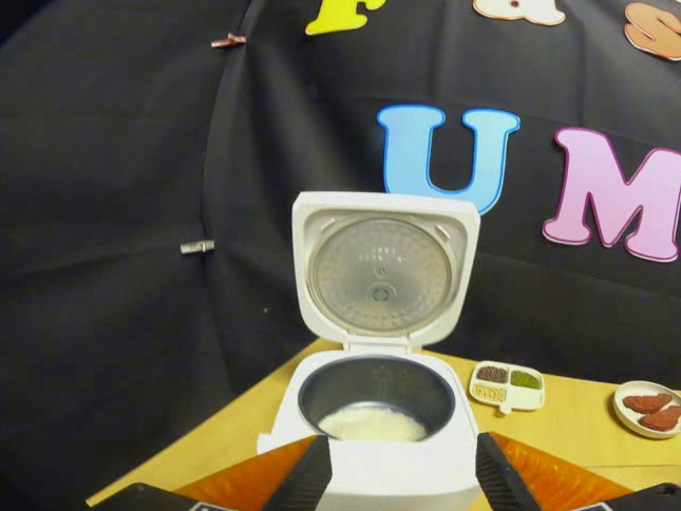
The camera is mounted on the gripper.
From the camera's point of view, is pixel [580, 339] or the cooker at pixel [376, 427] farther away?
Pixel [580, 339] is the farther one.
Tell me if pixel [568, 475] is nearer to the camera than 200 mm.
yep
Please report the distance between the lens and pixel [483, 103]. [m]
Its depth is about 0.658 m.
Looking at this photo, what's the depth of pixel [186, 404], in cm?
Pixel [186, 404] sits about 90.1 cm away.
